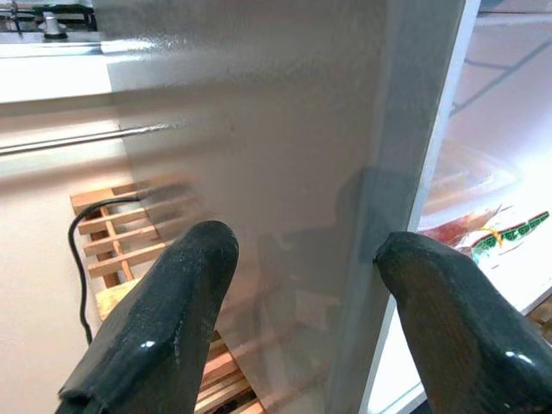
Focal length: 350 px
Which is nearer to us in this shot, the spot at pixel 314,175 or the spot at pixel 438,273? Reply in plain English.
Of the spot at pixel 314,175 and the spot at pixel 438,273, the lower depth value goes to the spot at pixel 438,273.
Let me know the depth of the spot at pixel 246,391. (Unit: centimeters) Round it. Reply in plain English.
In this image, the depth of the spot at pixel 246,391 is roughly 26 centimetres.
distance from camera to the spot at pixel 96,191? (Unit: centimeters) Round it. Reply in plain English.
Relative to the camera, the spot at pixel 96,191 sits at a depth of 45 centimetres.
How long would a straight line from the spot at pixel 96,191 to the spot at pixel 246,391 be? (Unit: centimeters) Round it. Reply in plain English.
A straight line from the spot at pixel 96,191 to the spot at pixel 246,391 would be 33 centimetres long.
